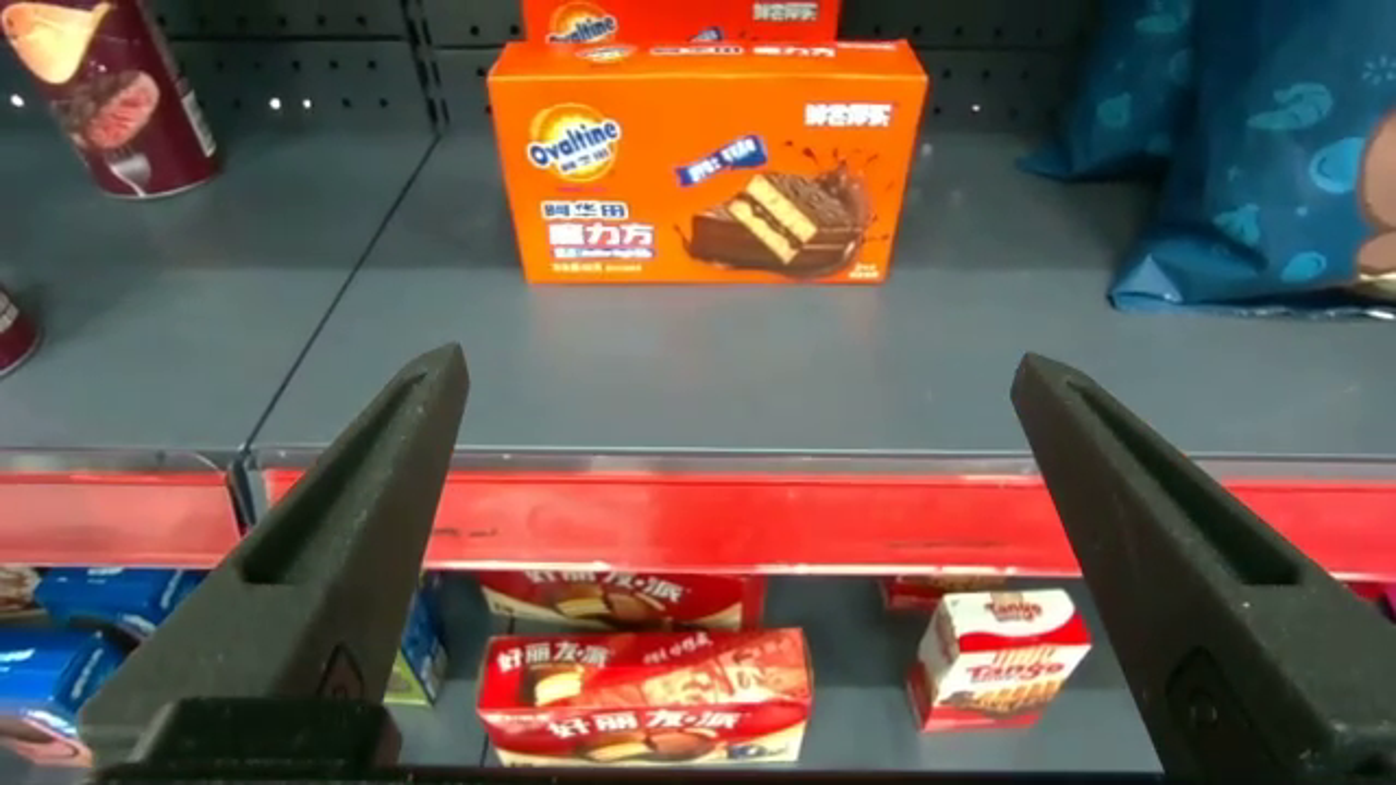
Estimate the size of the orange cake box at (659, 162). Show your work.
Actual size ≈ 18.1 cm
Edge pixels: (502, 162), (910, 162)
Apparent size = 910 - 502 = 408 px
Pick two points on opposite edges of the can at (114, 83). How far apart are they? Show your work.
Actual size ≈ 6.7 cm
Edge pixels: (57, 118), (169, 50)
Apparent size = √((169 - 57)² + (118 - 50)²) = 131 px
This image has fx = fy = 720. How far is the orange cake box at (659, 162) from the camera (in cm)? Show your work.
Distance = focal length × actual size / apparent size = 720 × 18.1 / 408 = 31.9 cm
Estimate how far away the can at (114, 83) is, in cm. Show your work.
Distance = focal length × actual size / apparent size = 720 × 6.7 / 131 = 36.8 cm
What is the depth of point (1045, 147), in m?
0.436
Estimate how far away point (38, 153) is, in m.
0.440
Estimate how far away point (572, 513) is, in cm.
26.5
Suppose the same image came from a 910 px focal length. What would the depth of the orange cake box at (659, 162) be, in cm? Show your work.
Distance = focal length × actual size / apparent size = 910 × 18.1 / 408 = 40.4 cm
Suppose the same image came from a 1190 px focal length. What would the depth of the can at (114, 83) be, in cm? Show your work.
Distance = focal length × actual size / apparent size = 1190 × 6.7 / 131 = 60.9 cm
